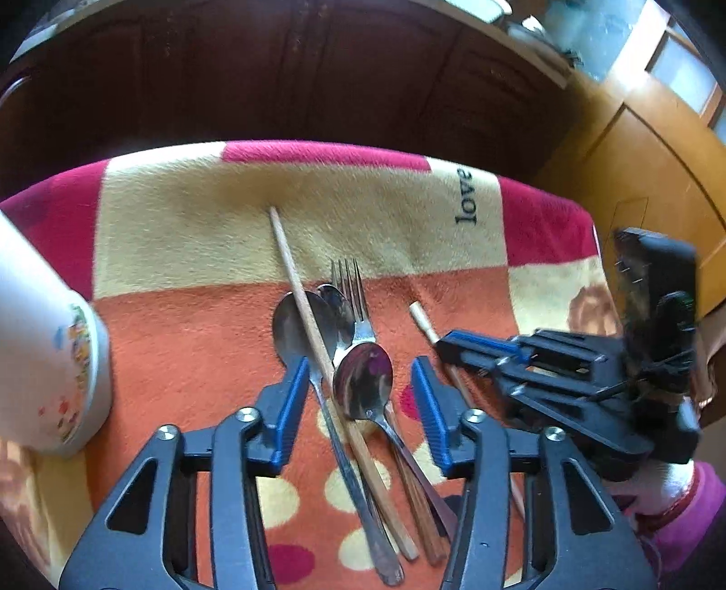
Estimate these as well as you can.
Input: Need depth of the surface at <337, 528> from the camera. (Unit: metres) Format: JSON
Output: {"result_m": 0.114}
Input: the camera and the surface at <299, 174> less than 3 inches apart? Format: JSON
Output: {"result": false}
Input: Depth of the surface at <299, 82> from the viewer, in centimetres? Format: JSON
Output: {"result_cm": 61.1}
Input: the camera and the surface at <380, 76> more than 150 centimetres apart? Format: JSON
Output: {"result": false}
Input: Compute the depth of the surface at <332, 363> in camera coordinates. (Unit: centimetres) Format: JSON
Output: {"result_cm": 16.0}
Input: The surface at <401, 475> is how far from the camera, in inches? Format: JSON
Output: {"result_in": 5.4}
